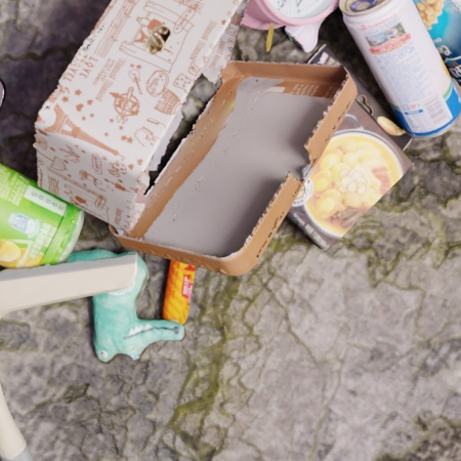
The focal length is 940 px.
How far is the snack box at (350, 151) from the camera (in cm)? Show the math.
Edges: (308, 59), (412, 164)
Real size ≈ 11.9 cm
Size in the image = √((412 − 308)² + (164 − 59)²) = 148 px
Depth = focal length × real size ÷ size in the image = 940 × 11.9 ÷ 148 = 75.6 cm
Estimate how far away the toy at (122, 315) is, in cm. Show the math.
Edges: (96, 248), (133, 360)
Real size ≈ 9.2 cm
Size in the image = √((133 − 96)² + (360 − 248)²) = 118 px
Depth = focal length × real size ÷ size in the image = 940 × 9.2 ÷ 118 = 73.3 cm
